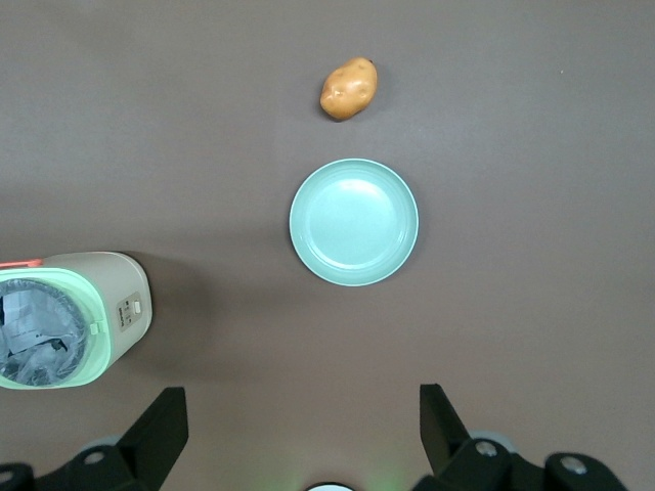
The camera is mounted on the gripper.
The trash bin @ <73, 318> and the spot at pixel <281, 122>: which is further from the camera?
A: the spot at pixel <281, 122>
B: the trash bin @ <73, 318>
A
The spot at pixel <350, 350> and the spot at pixel <353, 58>: which is further from the camera?
A: the spot at pixel <350, 350>
B: the spot at pixel <353, 58>
A
The spot at pixel <31, 41> and the spot at pixel <108, 348>: which is further from the camera?
A: the spot at pixel <31, 41>
B: the spot at pixel <108, 348>
A
From this vantage point, how far off is the spot at pixel <597, 60>?
A: 4.11m
B: 2.14m
C: 0.58m
D: 1.12m
C
what depth is the spot at pixel <111, 144> at
A: 0.61m
B: 0.32m
C: 2.26m
D: 1.18m
A
Next, the distance between the trash bin @ <73, 318> and the spot at pixel <350, 350>.
A: 0.71m
B: 0.41m
B
